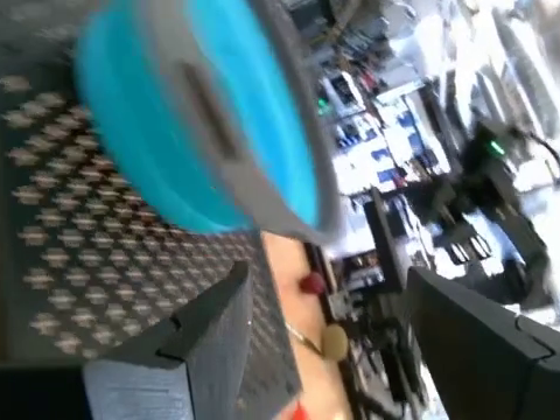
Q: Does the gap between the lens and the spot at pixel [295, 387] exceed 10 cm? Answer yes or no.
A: yes
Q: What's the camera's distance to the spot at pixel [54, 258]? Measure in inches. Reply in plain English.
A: The spot at pixel [54, 258] sits 5.9 in from the camera.
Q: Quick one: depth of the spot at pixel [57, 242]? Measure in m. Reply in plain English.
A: The z-distance from the camera to the spot at pixel [57, 242] is 0.154 m.
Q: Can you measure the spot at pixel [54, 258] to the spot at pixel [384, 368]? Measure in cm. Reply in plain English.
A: The Euclidean distance from the spot at pixel [54, 258] to the spot at pixel [384, 368] measures 117.6 cm.
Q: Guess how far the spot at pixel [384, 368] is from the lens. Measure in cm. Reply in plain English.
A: Measured from the camera, the spot at pixel [384, 368] is 114.7 cm away.
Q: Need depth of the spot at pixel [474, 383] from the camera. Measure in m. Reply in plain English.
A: Looking through the camera, the spot at pixel [474, 383] is about 0.071 m away.
